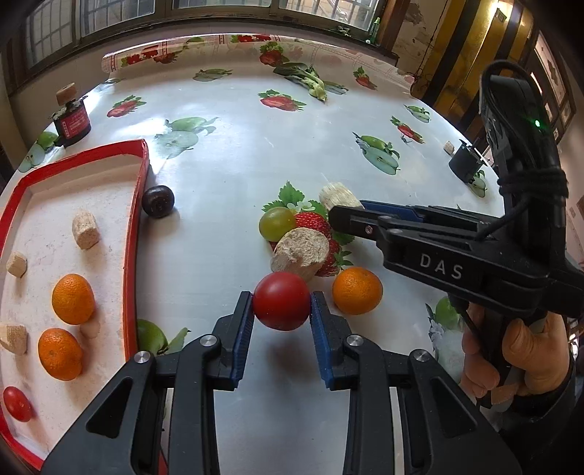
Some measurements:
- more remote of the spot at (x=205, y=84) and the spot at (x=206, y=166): the spot at (x=205, y=84)
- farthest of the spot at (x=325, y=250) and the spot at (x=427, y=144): the spot at (x=427, y=144)
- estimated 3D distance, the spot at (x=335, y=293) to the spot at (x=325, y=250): 0.030 metres
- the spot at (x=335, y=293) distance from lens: 0.143 metres
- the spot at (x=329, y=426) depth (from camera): 0.107 metres
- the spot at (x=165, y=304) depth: 0.134 metres
